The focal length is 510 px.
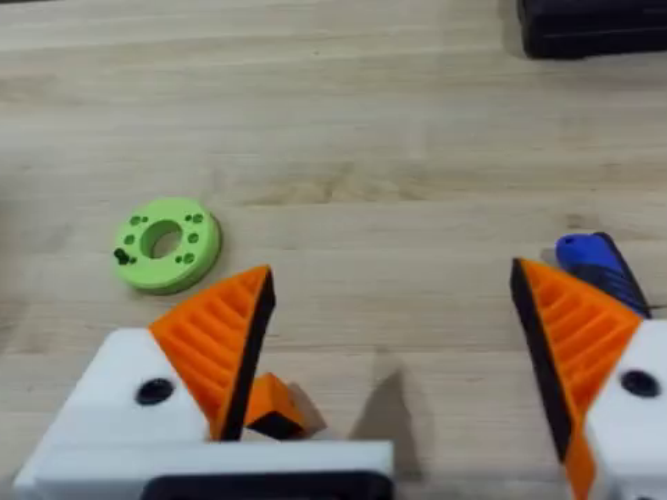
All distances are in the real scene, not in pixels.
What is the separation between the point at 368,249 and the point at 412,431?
0.152 metres

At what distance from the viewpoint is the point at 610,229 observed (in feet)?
1.319

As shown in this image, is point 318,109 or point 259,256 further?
point 318,109

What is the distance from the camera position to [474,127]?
1.548 ft

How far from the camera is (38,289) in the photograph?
0.477 meters

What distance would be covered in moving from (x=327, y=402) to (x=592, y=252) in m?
0.228

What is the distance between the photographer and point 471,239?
422 millimetres

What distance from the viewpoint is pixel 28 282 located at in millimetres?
482

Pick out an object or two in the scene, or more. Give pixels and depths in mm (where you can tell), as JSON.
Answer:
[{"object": "blue screwdriver", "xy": [599, 264], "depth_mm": 355}, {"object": "lime-green ring", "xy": [170, 246]}]

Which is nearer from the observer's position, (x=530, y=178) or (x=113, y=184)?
(x=530, y=178)

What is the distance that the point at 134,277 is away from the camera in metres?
0.441

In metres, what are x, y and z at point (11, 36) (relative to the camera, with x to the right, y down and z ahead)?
(-0.387, -0.259, 0.651)

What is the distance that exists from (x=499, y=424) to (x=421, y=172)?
0.225 metres

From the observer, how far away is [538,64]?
49.1 cm

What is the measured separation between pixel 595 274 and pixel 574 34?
253 mm

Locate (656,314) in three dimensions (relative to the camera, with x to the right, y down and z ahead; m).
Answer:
(0.247, 0.050, 0.367)

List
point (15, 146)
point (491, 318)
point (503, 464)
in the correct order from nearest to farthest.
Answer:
point (503, 464) → point (491, 318) → point (15, 146)

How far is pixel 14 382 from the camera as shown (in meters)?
0.440
